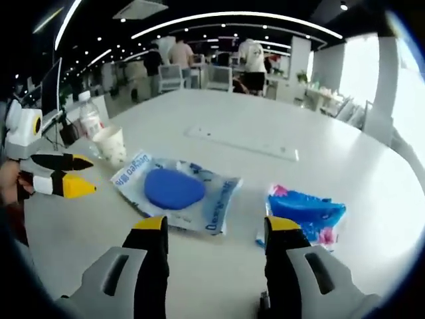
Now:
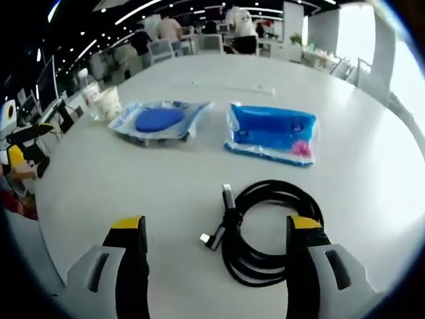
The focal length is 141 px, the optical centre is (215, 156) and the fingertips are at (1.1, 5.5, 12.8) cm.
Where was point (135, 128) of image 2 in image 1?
[145, 196]
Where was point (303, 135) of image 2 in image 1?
[329, 222]
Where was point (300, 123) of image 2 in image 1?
[330, 212]
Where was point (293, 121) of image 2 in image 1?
[325, 212]
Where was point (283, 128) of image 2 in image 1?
[313, 217]
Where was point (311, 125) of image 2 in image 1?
[340, 215]
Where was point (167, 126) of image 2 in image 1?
[186, 205]
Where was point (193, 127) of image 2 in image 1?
[224, 222]
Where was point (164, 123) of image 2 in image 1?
[182, 199]
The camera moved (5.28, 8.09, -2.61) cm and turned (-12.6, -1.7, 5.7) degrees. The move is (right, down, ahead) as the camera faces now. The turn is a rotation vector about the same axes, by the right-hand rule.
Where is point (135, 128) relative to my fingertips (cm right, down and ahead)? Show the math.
Match in image 1: (145, 196)
Lens distortion: too large to triangulate
Estimated depth ≈ 23.9 cm
Right of the camera ≈ -15.4 cm
Down from the camera ≈ -5.5 cm
From the fingertips = (right, down, depth) - fingertips = (-15.4, -5.5, 23.9) - (1.1, 5.5, 12.8) = (-16.5, -11.0, 11.1) cm
Between the fingers? no
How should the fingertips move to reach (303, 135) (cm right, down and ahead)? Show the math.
Match in image 1: (329, 222)
Lens distortion: too large to triangulate
Estimated depth ≈ 18.2 cm
Right of the camera ≈ 13.2 cm
Down from the camera ≈ -3.3 cm
From the fingertips = (right, down, depth) - fingertips = (13.2, -3.3, 18.2) - (1.1, 5.5, 12.8) = (12.1, -8.8, 5.4) cm
Between the fingers? no
